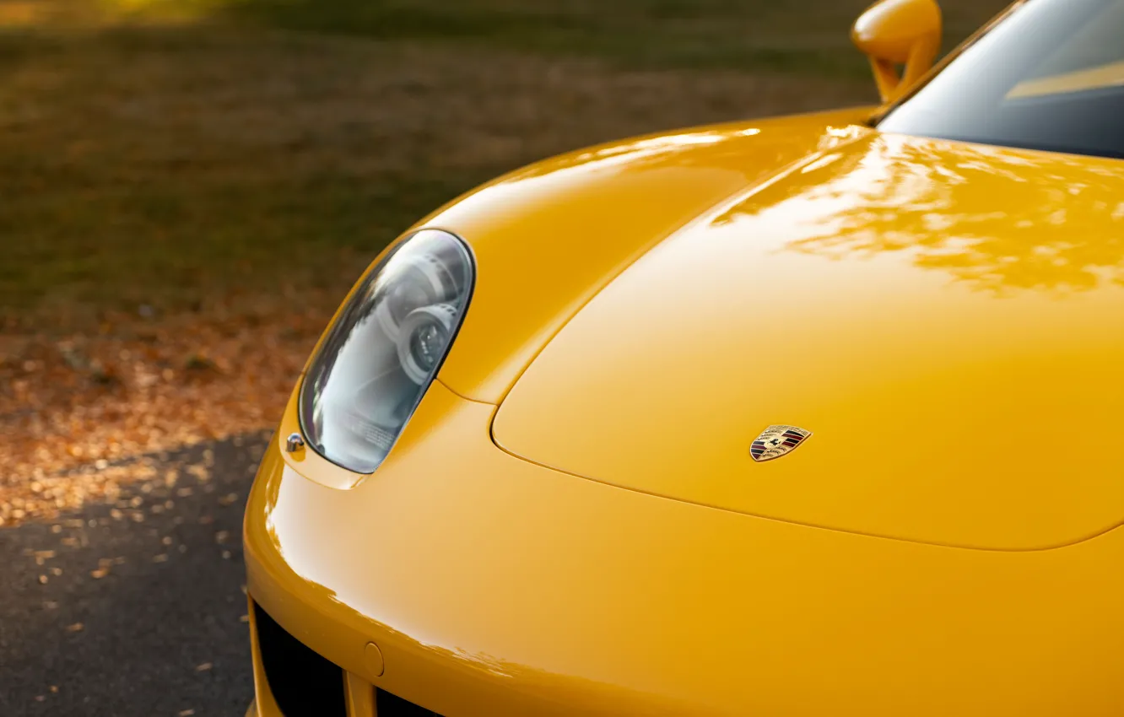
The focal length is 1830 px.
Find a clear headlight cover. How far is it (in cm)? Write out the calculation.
Position in the image: (386, 351)
Edge pixels: (325, 456), (451, 234)
Apparent size = √((451 - 325)² + (456 - 234)²) = 255 px
Actual size ≈ 36.0 cm
Distance = focal length · actual size / apparent size = 1830 · 36.0 / 255 = 258.4 cm
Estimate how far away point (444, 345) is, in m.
2.527
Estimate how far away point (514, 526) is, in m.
2.203
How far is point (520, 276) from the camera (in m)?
2.569
